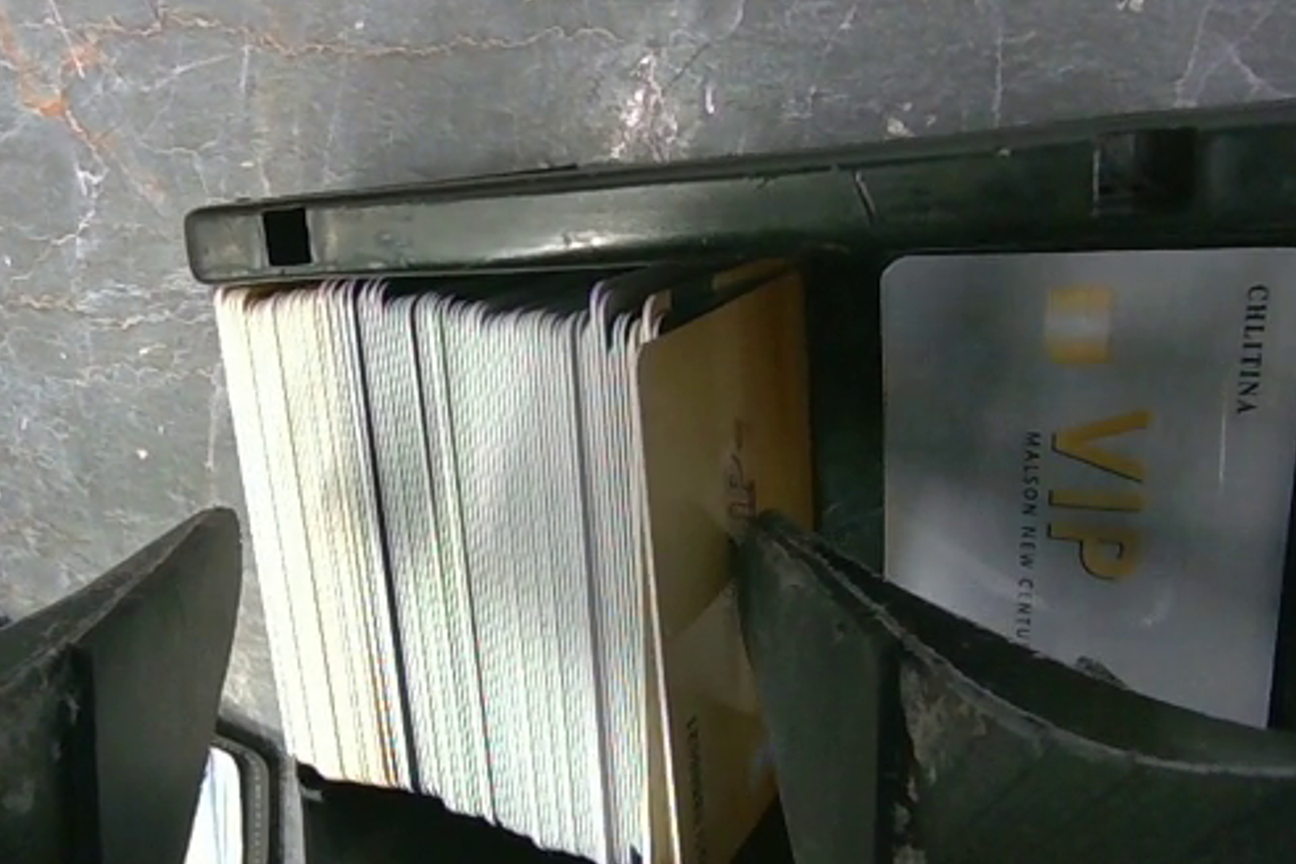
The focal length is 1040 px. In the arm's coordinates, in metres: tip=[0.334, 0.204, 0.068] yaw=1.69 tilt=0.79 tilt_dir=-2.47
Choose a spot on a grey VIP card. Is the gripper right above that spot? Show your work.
Grey VIP card: at (1091, 406)
Going straight down, the gripper lands at: (484, 530)
Offset right in the picture ≈ 0.078 m
Offset up in the picture ≈ 0.017 m
Picture right, in the arm's axes = (cos(yaw), sin(yaw)) = (cos(1.69), sin(1.69)) = (-0.119, 0.993)
Picture up, in the arm's axes = (-sin(yaw), cos(yaw)) = (-0.993, -0.119)
Move = offset right × picture right + offset up × picture up = 0.078 × (-0.119, 0.993) + 0.017 × (-0.993, -0.119) = (-0.026, 0.075) m
Target = tip + move = (0.334, 0.204) + (-0.026, 0.075) = (0.308, 0.279) m
Distance to move = √((-0.026)² + 0.075²) = 0.079 m
Lined up (within 0.02 m)? 0.079 ≥ 0.02, so no
